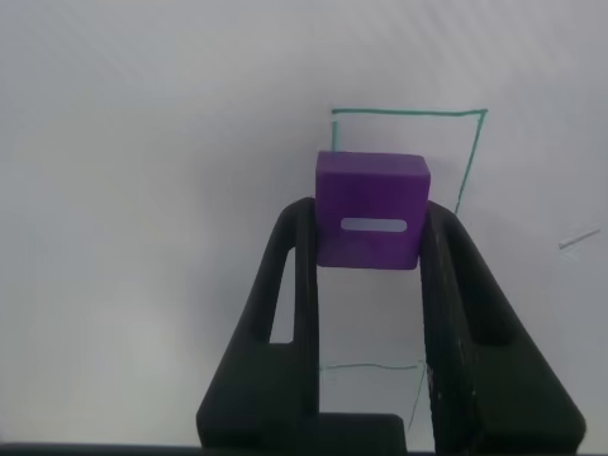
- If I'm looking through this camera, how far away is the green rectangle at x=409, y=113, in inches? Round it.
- roughly 5 inches
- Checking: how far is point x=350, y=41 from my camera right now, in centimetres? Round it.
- roughly 11 centimetres
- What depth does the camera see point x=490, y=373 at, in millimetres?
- roughly 69 millimetres
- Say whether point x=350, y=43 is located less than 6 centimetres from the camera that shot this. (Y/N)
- N
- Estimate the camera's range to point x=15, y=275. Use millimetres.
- roughly 171 millimetres
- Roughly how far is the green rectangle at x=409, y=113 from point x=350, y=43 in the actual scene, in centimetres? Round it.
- roughly 3 centimetres
